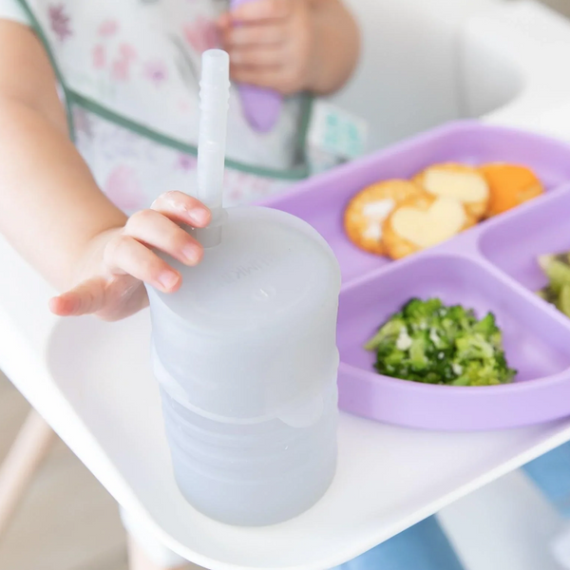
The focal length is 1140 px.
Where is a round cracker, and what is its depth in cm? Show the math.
Position in the image: (403, 242)
Opposite edges: (384, 242), (461, 202)
Apparent size = √((461 - 384)² + (242 - 202)²) = 87 px
True size ≈ 4.8 cm
Distance from the camera = focal length × true size / apparent size = 1140 × 4.8 / 87 = 62.9 cm
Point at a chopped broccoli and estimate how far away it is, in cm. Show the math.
Position in the image: (440, 346)
Opposite edges: (373, 336), (504, 357)
Apparent size = √((504 - 373)² + (357 - 336)²) = 133 px
True size ≈ 6.3 cm
Distance from the camera = focal length × true size / apparent size = 1140 × 6.3 / 133 = 54.0 cm
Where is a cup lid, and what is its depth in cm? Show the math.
Position in the image: (254, 274)
Opposite edges: (155, 310), (328, 245)
Apparent size = √((328 - 155)² + (310 - 245)²) = 185 px
True size ≈ 6.9 cm
Distance from the camera = focal length × true size / apparent size = 1140 × 6.9 / 185 = 42.5 cm
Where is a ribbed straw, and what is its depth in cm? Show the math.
Position in the image: (213, 133)
Opposite edges: (209, 239), (215, 49)
Apparent size = √((215 - 209)² + (239 - 49)²) = 190 px
True size ≈ 6.8 cm
Distance from the camera = focal length × true size / apparent size = 1140 × 6.8 / 190 = 40.8 cm
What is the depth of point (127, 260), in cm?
44.0
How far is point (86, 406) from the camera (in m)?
0.524
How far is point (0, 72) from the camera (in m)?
0.635
